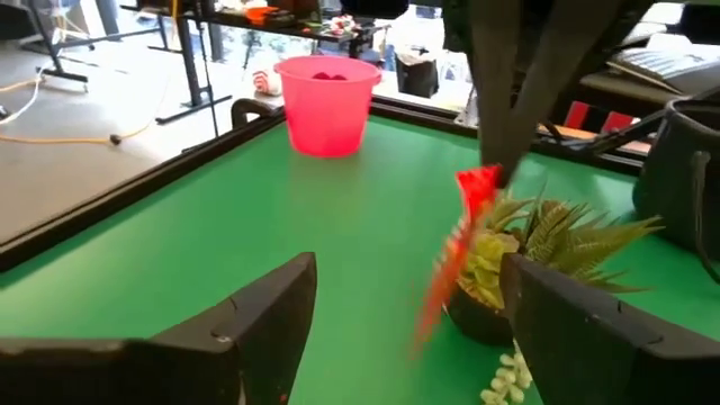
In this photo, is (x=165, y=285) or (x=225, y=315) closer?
(x=225, y=315)

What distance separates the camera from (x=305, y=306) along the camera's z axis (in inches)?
3.74

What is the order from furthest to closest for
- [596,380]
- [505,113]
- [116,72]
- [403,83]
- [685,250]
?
1. [116,72]
2. [403,83]
3. [685,250]
4. [505,113]
5. [596,380]

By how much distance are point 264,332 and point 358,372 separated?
21.0cm

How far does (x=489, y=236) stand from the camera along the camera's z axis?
0.27 m

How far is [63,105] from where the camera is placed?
2.72m

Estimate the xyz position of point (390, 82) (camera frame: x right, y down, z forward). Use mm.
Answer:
(247, -1109, 3270)

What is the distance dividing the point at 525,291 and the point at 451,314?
21.5 centimetres

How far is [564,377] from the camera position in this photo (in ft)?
0.24

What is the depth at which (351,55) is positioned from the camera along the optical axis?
2.12 meters

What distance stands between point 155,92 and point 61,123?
77.3 cm

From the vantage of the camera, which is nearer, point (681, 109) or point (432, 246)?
point (432, 246)

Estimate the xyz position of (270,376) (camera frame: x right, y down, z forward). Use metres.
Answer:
(-0.019, 0.035, 0.075)

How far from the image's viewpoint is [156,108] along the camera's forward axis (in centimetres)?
278.2

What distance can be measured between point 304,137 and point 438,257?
26.8cm

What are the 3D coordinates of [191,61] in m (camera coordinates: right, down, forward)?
(-1.264, -1.066, 2.661)

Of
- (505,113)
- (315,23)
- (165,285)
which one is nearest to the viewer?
(505,113)

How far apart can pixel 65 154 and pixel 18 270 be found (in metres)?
2.35

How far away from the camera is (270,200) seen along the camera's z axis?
432 millimetres

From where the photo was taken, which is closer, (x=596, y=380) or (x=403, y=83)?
(x=596, y=380)

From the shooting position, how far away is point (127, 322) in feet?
0.91

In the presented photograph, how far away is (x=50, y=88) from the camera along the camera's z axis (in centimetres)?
297.6

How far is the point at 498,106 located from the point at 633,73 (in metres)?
0.90
